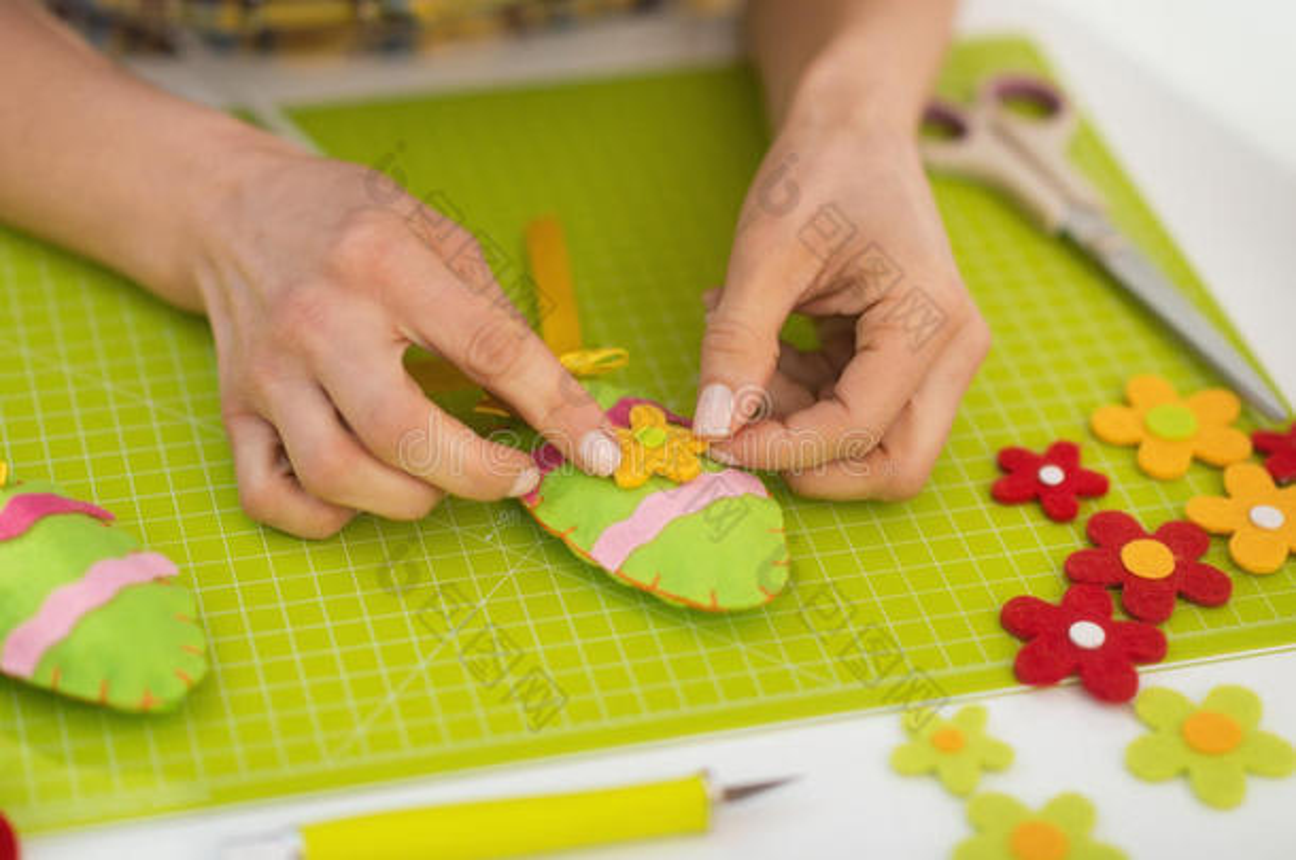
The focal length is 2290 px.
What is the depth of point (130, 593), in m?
0.613
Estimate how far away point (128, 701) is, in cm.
59.6
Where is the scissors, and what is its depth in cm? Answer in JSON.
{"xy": [1071, 207], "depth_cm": 80.1}
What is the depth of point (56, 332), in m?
0.723
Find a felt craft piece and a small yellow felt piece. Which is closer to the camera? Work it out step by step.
Felt craft piece: at (668, 525), depth ≈ 64.1 cm
Small yellow felt piece: at (1173, 427), depth ≈ 71.3 cm
Comparison: 64.1 < 71.3
Closer: felt craft piece
